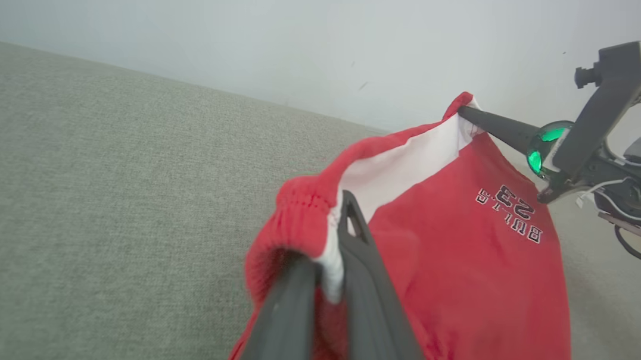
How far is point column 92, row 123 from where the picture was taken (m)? 0.200 m
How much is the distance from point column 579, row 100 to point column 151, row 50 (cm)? 84.7 cm
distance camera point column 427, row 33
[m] 0.473 m
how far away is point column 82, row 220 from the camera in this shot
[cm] 14.5 cm
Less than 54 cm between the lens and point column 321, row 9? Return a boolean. True
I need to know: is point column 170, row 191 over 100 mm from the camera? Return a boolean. True
